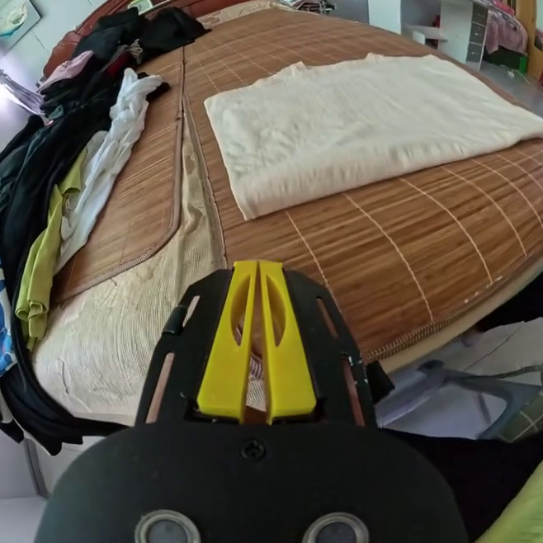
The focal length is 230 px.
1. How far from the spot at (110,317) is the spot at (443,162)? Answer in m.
0.402m
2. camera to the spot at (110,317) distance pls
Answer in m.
0.193m
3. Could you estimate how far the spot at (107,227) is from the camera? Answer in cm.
30.8cm
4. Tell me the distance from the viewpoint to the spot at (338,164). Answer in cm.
21.9cm
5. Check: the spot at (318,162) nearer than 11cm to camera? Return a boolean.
false
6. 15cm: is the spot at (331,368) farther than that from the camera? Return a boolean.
false
